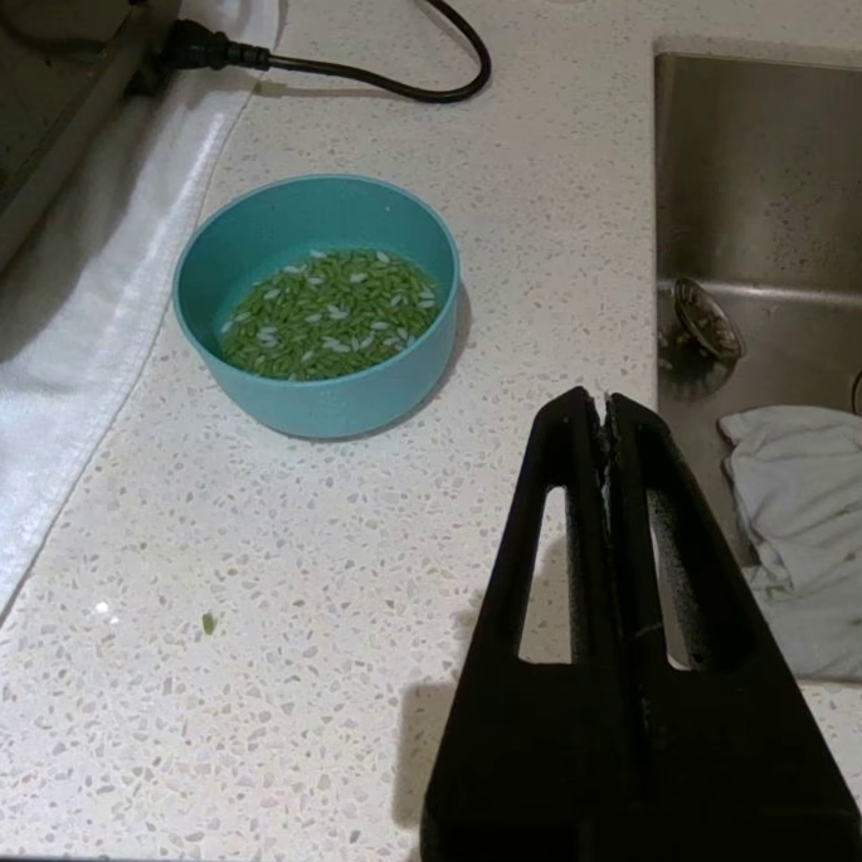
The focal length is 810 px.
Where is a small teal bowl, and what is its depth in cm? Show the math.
Pixel: (326, 212)
Edge pixels: (316, 175), (316, 438)
Apparent size = 438 - 175 = 263 px
Real size ≈ 11.4 cm
Distance from the camera = focal length * real size / apparent size = 810 * 11.4 / 263 = 35.1 cm
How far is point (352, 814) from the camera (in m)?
0.277
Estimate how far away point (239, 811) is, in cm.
27.7
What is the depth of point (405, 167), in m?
0.426
